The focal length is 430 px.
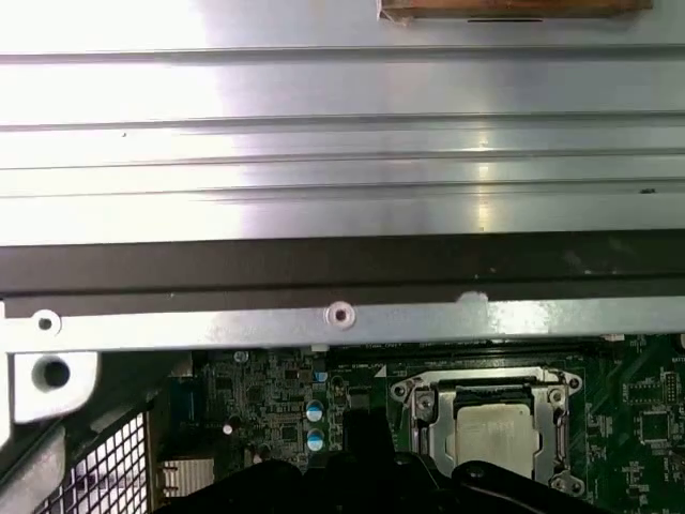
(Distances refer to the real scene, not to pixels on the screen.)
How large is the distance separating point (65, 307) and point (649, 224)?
31.0 cm

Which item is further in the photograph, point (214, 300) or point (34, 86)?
point (34, 86)

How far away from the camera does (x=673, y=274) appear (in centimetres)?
7.4

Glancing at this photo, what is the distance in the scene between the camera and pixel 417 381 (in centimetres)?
21.9

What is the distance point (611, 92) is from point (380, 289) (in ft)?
0.850

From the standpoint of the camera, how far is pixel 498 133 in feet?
0.825

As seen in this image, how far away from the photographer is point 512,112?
25.0 cm

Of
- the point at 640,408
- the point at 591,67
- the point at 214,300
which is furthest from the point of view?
the point at 591,67

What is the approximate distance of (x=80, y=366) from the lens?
74mm

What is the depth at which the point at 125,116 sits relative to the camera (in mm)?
240

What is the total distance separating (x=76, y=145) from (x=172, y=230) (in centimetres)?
7.2

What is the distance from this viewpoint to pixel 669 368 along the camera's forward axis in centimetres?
22.8

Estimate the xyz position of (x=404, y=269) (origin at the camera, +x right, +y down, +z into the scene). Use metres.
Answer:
(0.011, 0.001, 0.072)

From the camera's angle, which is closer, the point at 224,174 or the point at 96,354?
the point at 96,354

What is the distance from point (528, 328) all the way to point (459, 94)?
20.9 cm

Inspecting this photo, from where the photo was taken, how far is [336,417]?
22.0 centimetres

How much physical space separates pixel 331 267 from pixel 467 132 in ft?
0.689

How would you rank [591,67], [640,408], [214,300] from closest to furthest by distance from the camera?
[214,300] < [640,408] < [591,67]

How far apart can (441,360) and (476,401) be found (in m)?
0.027

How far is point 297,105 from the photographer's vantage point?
24.4 cm

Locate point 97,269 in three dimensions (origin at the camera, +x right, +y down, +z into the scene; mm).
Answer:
(-40, 1, 70)

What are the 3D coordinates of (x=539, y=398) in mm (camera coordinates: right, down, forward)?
(103, 71, 218)

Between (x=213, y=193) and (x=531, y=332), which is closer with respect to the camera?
(x=531, y=332)
